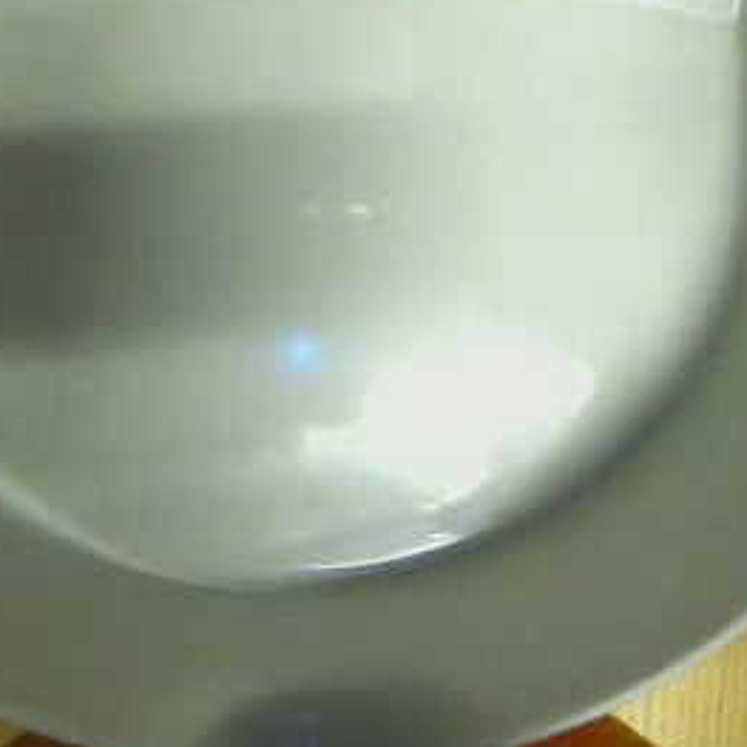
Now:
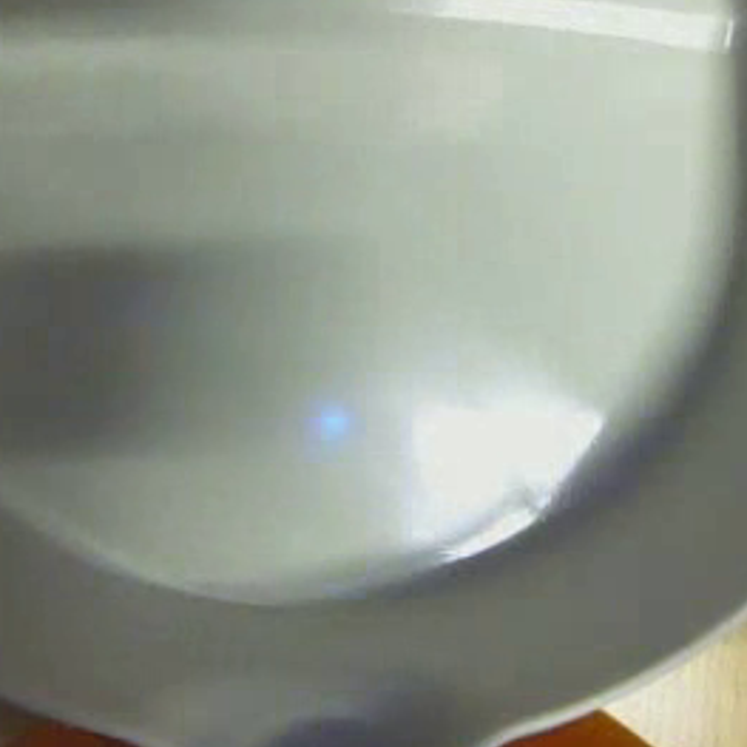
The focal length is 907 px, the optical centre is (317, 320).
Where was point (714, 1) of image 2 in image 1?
moved
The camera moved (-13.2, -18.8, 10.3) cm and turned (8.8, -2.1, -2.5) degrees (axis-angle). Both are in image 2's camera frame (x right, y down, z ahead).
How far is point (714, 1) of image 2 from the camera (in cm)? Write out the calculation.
Same point in image 1: it moved, so can't triangulate
Depth by eye ~ 16.0 cm
